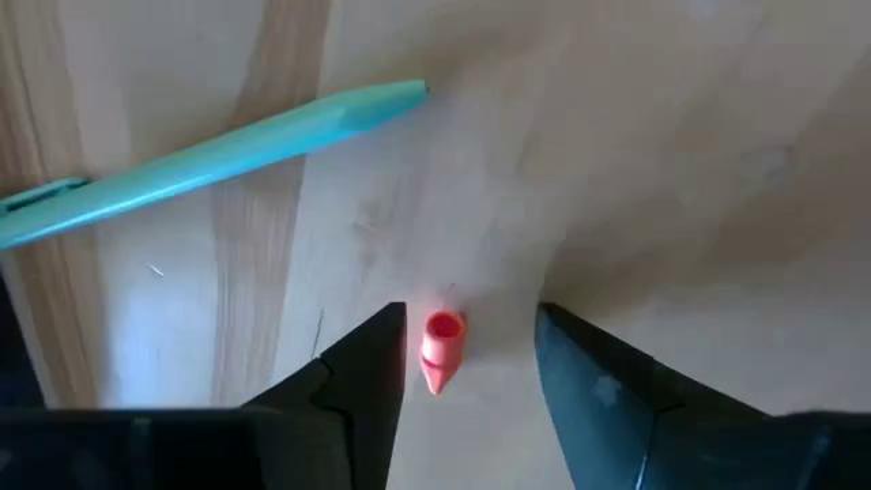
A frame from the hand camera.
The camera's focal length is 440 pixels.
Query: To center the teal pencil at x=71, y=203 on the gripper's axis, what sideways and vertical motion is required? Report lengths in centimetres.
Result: left: 10 cm, up: 3 cm
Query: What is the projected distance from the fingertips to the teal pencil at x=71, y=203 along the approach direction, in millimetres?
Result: 8 mm
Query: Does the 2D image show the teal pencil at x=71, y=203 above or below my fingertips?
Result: above
